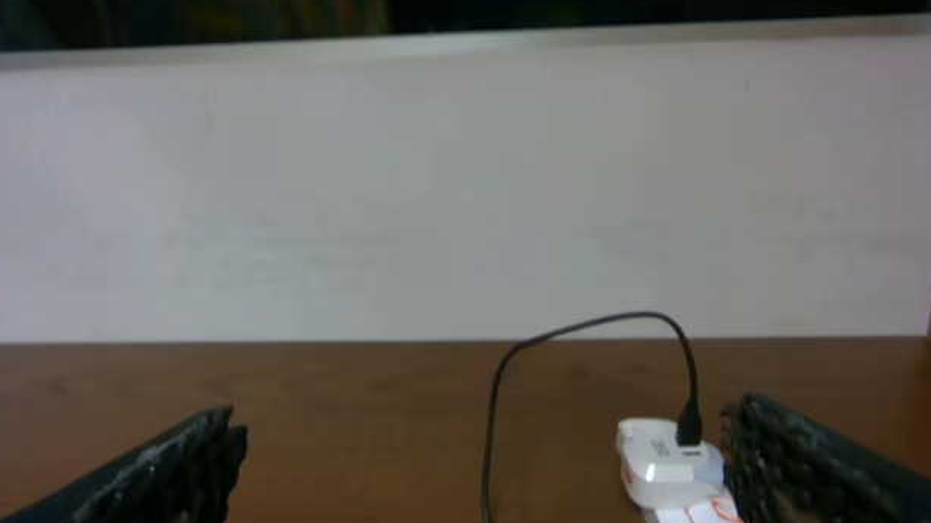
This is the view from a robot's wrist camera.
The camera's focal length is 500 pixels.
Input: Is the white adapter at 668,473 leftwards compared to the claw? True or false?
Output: false
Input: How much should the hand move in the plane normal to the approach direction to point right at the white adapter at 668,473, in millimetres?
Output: right 138 mm; down 204 mm
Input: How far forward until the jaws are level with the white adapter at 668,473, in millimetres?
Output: 183 mm
